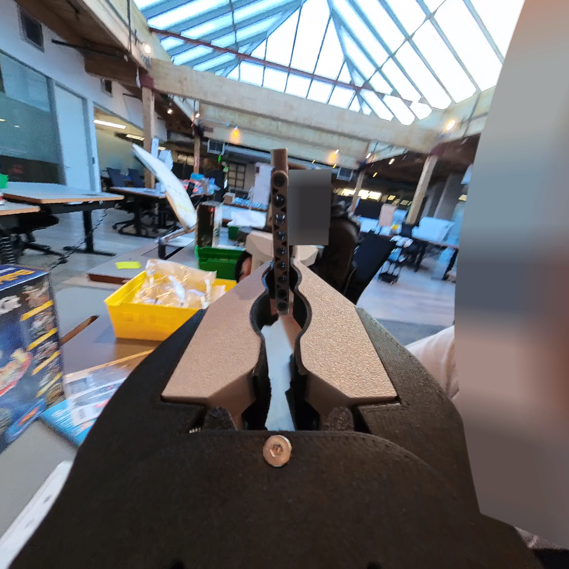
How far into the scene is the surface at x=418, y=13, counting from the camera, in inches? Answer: 167.1 in
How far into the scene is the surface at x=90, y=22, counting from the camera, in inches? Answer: 167.4 in
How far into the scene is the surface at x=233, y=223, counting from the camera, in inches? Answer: 68.4 in
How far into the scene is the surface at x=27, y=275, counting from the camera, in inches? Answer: 12.4 in
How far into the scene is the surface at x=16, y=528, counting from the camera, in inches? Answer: 10.1 in
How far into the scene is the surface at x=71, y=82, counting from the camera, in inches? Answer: 190.2 in
